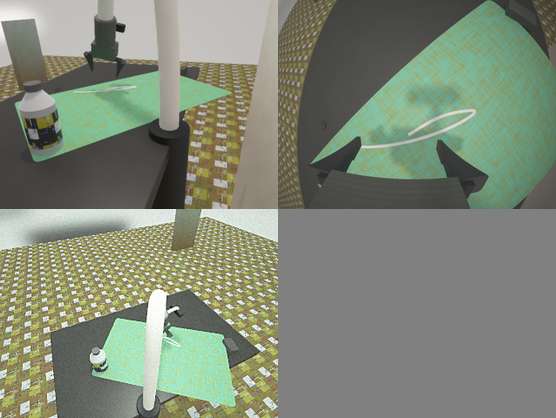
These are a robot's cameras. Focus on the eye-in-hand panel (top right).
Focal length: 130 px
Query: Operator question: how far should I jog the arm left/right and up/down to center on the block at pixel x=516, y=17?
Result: 22.8 centimetres right, 20.2 centimetres up
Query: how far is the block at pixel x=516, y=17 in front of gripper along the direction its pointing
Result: Approximately 7.2 centimetres
